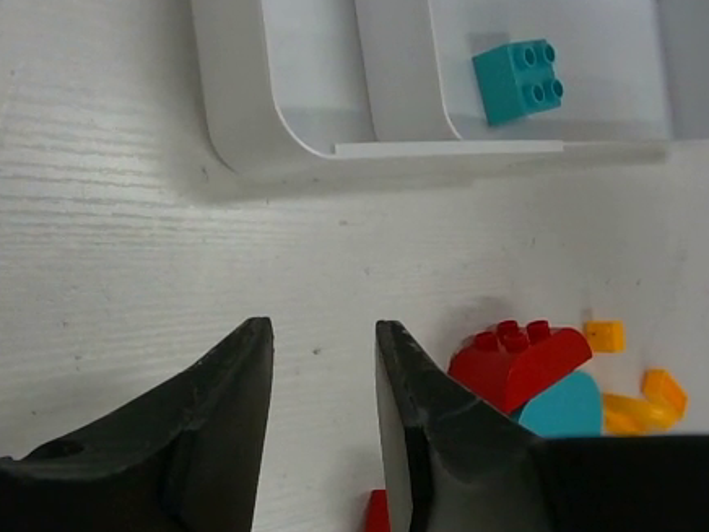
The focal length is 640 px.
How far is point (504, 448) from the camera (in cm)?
7.5
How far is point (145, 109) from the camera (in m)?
0.20
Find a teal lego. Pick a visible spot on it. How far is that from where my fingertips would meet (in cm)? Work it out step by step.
Where the fingertips would meet: pixel (331, 334), depth ≈ 14.9 cm
Teal lego: pixel (517, 80), depth ≈ 27.1 cm
Ahead = object depth − fingertip depth = 27.1 − 14.9 = 12.2 cm
Right of the fingertips ≈ 7.5 cm
Down from the fingertips ≈ -9.5 cm
Distance = √(ahead² + right² + down²) = √(12.2² + 7.5² + (-9.5)²) = 17.2 cm
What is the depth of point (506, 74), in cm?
27.3
